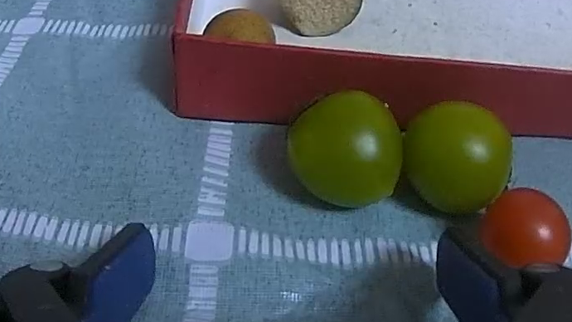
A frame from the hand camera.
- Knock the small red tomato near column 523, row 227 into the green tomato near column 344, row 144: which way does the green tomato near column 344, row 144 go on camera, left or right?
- left
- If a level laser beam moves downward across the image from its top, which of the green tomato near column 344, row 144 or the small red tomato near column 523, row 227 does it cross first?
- the green tomato
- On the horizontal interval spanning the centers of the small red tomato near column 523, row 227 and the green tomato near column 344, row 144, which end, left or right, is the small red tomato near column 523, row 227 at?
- right
